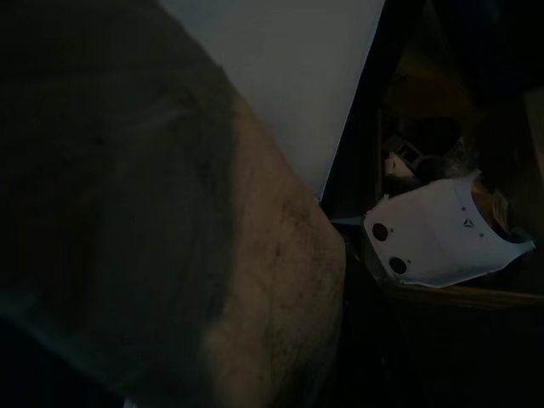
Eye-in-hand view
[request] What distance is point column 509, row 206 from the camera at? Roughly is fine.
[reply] about 51 centimetres
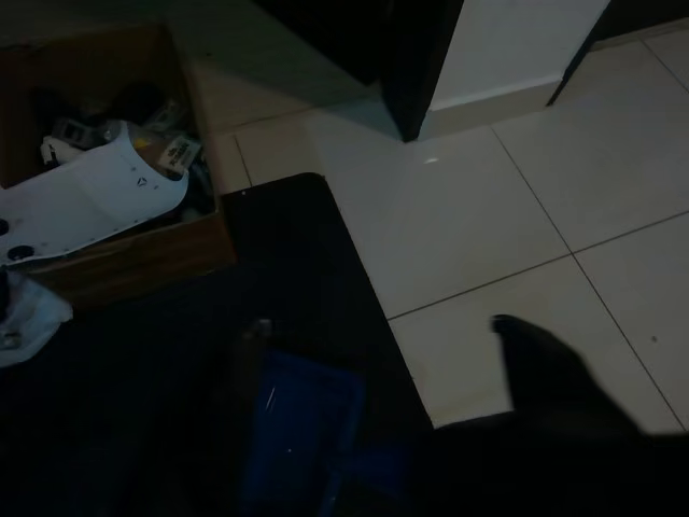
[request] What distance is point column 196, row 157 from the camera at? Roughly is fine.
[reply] about 55 centimetres
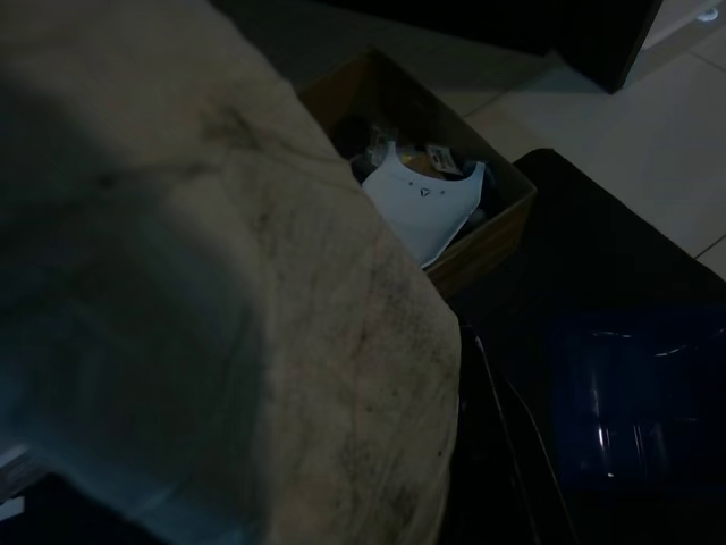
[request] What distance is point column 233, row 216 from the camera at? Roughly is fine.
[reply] about 7 centimetres
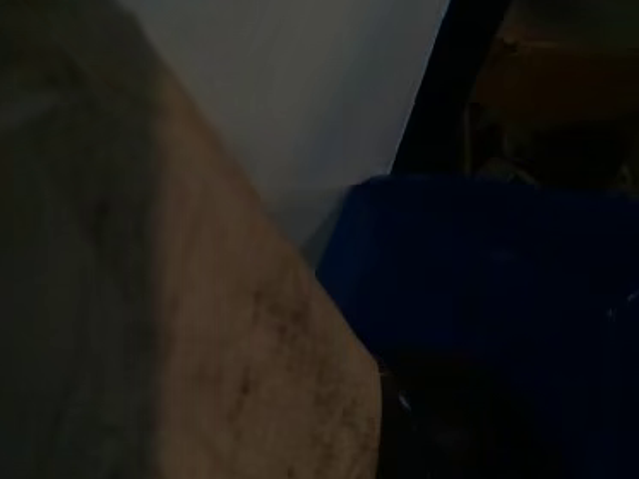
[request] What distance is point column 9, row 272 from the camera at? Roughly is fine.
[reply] about 7 centimetres
